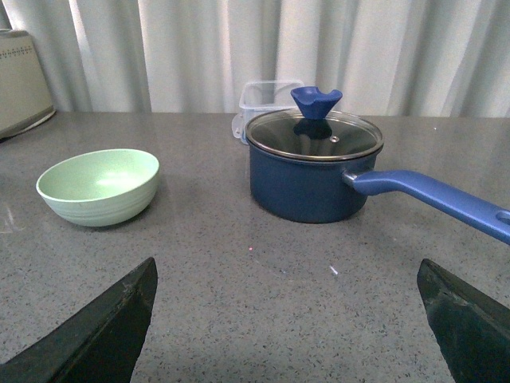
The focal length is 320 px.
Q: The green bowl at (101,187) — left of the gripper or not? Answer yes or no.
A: Yes.
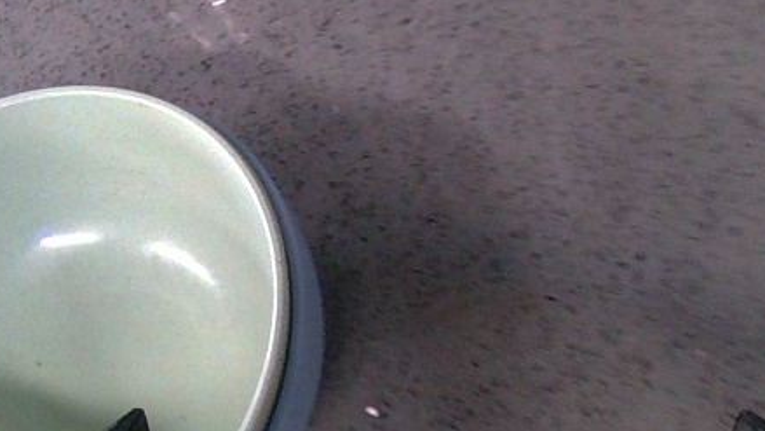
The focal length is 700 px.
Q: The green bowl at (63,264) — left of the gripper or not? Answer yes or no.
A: Yes.
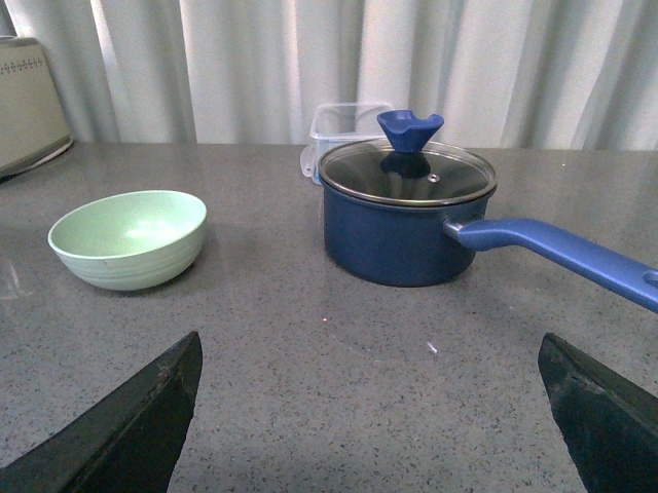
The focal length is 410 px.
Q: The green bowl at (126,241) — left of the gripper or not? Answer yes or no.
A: Yes.
